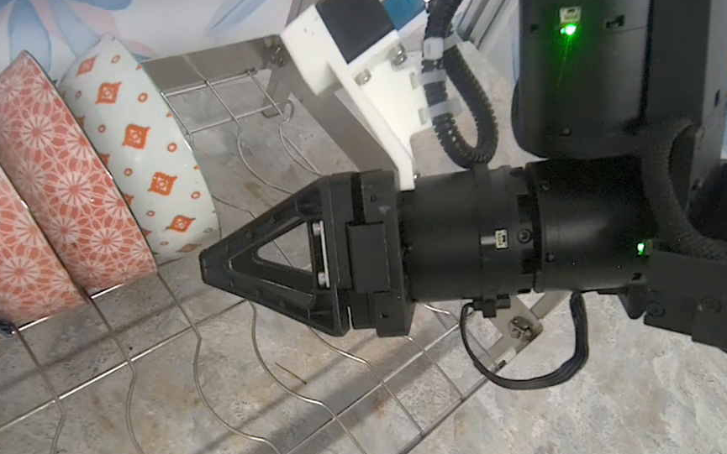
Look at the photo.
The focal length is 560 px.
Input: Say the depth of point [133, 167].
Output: About 0.254 m.
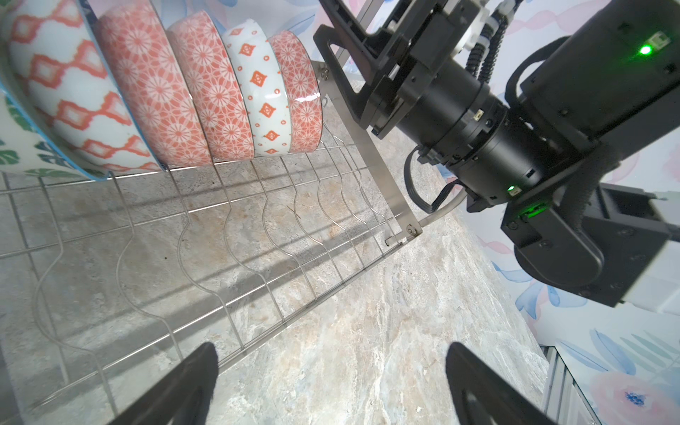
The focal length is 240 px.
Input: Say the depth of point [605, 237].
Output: About 0.152 m.
